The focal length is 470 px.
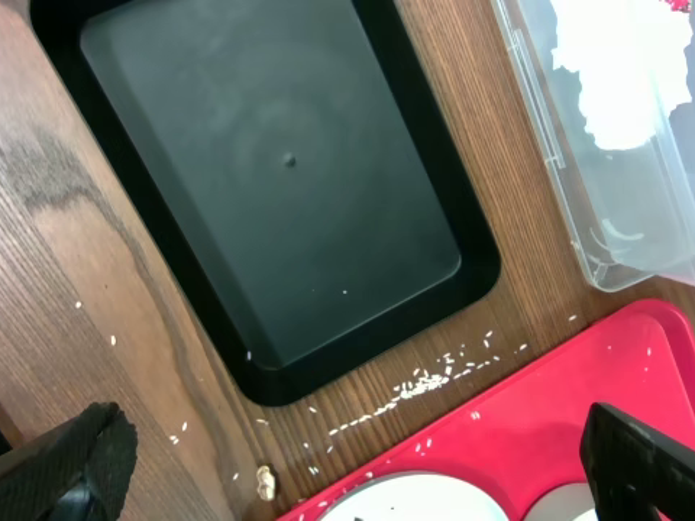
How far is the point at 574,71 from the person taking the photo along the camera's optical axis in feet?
1.031

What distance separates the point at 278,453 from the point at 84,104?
26.2 centimetres

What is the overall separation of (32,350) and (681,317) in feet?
1.578

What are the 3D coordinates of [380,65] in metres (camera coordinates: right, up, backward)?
(0.022, 0.131, -0.315)

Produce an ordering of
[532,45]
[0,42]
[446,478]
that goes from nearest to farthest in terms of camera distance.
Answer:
[0,42]
[532,45]
[446,478]

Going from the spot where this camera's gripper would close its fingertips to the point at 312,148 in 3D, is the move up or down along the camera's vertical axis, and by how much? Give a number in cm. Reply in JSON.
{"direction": "up", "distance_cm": 10.9}

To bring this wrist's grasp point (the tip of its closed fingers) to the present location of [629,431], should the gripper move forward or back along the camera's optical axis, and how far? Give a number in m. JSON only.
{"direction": "back", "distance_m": 0.017}

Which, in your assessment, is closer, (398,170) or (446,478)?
(398,170)

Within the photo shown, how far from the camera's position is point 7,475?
65 mm

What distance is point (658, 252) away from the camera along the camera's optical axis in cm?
30.8

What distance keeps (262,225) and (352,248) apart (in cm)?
6.3

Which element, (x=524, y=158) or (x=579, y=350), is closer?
(x=524, y=158)

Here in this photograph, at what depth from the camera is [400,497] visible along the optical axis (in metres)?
0.350

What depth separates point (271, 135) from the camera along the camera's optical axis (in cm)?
30.8

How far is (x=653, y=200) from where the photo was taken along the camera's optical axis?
0.939ft

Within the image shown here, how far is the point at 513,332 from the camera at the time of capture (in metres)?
0.361

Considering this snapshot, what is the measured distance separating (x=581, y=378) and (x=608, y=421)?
332 millimetres

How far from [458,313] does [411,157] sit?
0.394 ft

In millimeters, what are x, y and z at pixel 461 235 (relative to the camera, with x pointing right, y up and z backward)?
(83, 18, -340)

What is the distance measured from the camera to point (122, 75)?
0.946 feet

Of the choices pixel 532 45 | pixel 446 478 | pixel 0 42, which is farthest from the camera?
pixel 446 478

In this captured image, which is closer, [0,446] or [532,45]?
[0,446]

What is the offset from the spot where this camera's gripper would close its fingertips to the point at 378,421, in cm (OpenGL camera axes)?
(2.2, -8.6, -25.4)

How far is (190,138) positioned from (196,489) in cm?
24.0

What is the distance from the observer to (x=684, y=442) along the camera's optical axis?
404 mm

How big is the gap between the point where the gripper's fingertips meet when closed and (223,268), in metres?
0.235

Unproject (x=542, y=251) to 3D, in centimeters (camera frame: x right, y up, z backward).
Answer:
(15.0, 0.7, -35.8)
